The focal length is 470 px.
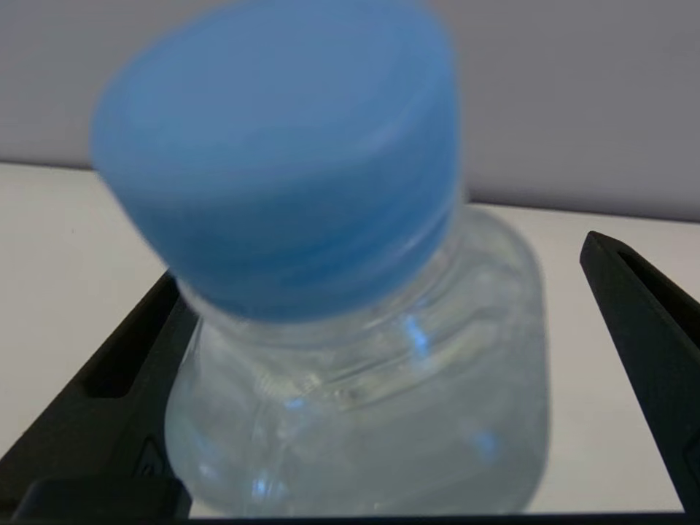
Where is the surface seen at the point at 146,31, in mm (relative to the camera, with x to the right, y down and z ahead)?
(-101, -115, 241)

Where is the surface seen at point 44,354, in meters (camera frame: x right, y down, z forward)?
(-0.160, 0.048, 0.253)

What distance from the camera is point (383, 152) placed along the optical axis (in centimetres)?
23.9

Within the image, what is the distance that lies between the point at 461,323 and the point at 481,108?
0.101 m

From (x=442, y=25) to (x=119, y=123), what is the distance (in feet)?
0.666

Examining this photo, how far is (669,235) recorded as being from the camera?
0.226 meters

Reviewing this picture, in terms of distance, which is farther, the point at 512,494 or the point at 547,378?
the point at 547,378

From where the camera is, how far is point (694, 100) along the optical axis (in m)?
0.186

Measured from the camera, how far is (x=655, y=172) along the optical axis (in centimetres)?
21.8

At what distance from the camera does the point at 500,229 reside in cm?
24.8

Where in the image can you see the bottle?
[368,379]

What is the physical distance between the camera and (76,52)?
26.5 cm

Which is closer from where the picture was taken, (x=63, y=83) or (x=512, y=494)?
(x=512, y=494)

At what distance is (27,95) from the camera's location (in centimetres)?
30.5

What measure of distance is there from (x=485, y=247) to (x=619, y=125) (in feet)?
0.271

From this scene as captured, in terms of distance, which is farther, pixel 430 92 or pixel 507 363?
pixel 430 92

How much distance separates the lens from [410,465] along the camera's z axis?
6.80 inches
